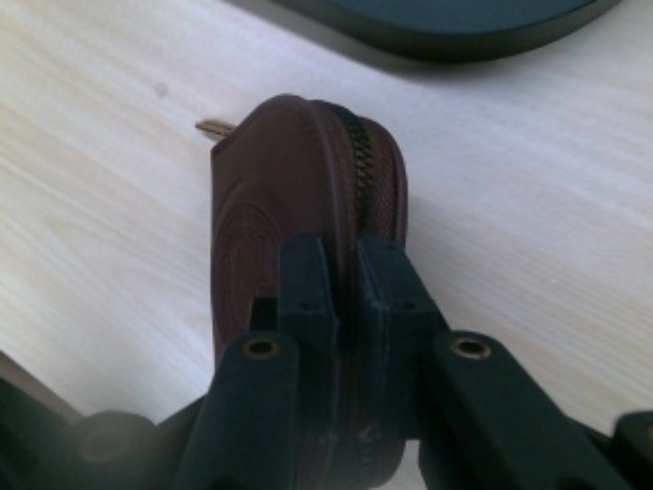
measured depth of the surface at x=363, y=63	18 centimetres
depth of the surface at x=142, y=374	21 centimetres
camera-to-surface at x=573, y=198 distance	17 centimetres
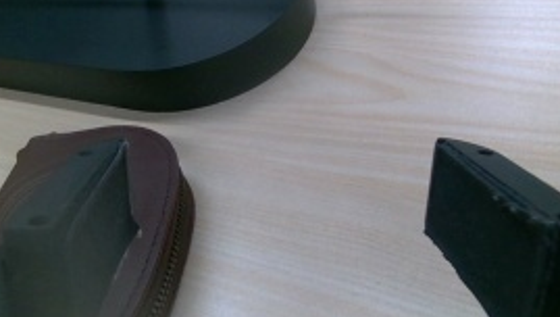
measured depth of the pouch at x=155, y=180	18 centimetres
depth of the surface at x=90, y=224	8 centimetres
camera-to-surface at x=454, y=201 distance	9 centimetres
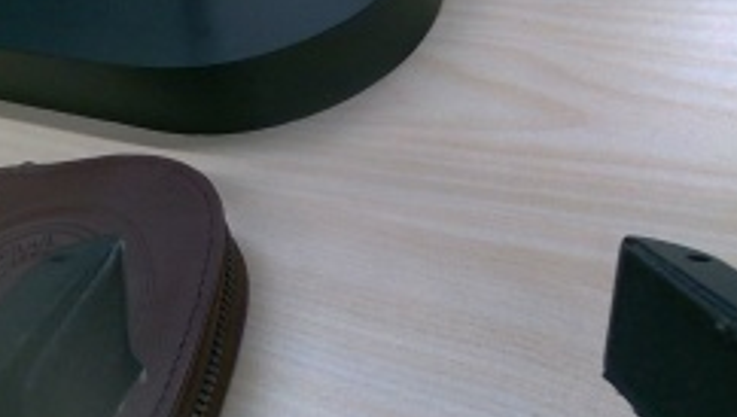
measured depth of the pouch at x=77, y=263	8 centimetres
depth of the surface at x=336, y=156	21 centimetres
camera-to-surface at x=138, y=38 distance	26 centimetres
